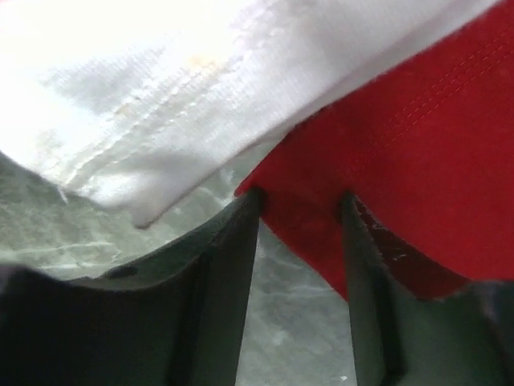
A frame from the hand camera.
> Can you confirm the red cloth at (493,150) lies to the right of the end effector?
yes
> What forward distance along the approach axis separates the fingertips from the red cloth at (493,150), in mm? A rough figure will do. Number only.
8
